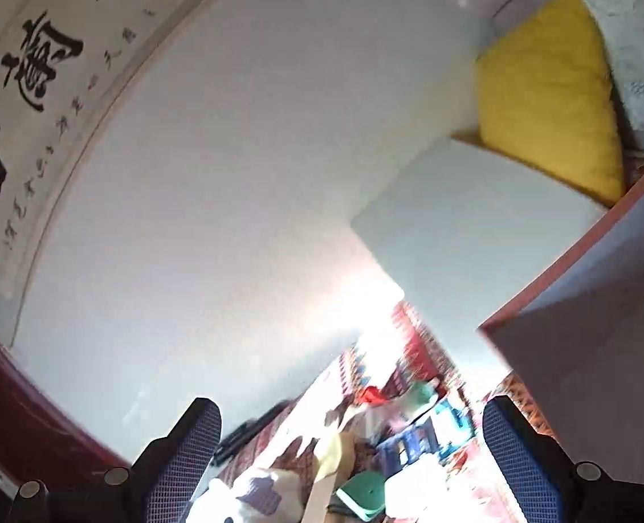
hey which is further back, pixel 203,170 or pixel 426,494 pixel 203,170
How far back from the lens is pixel 433,429 (centimeters)? No need to be exact. 38
So how much further back is pixel 335,195 than pixel 318,491, then (centimeters)? No need to be exact. 37
What's the distance to pixel 262,387 from the camera position (centimeters)? No need to be exact. 87
Need depth of pixel 104,236 from the camera. Report lengths in centimeters. No need to be exact. 77
